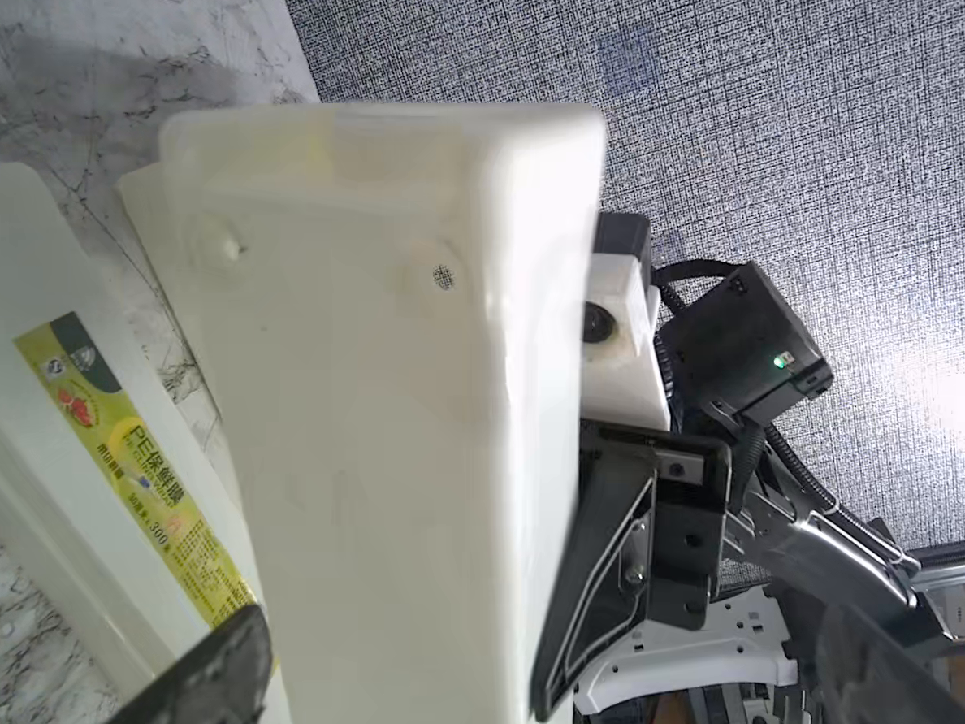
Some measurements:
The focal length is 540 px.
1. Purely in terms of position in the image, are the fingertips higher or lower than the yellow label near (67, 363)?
lower
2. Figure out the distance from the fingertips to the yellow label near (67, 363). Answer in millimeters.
approx. 274 mm
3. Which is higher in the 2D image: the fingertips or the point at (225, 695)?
the fingertips
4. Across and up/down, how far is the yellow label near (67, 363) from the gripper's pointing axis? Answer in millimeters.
219 mm left / 45 mm down
